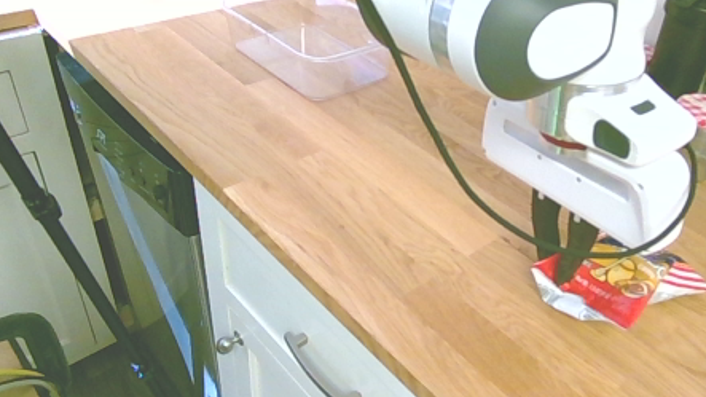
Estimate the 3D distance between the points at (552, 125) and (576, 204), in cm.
8.1
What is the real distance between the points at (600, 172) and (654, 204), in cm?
5.5
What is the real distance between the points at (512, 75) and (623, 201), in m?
0.159
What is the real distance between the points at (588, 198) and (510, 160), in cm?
9.2
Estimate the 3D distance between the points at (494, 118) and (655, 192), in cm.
17.5
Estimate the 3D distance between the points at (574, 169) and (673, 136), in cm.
8.9
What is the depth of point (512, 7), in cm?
35.4
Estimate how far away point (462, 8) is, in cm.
37.1
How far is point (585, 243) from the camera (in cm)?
53.0
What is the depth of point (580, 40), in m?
0.379
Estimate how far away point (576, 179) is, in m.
0.504
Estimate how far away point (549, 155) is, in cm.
52.3
